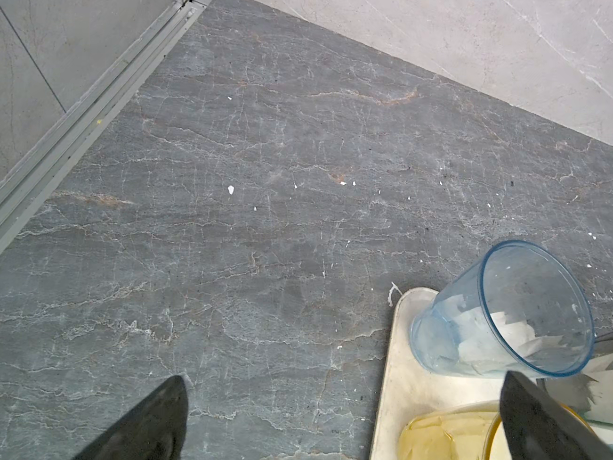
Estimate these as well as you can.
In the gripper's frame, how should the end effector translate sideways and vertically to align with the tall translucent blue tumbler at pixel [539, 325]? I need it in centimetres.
right by 15.2 cm, down by 9.3 cm
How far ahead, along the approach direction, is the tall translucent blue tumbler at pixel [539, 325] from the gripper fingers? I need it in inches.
4.7 in
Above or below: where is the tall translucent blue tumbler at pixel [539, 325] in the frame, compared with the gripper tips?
above
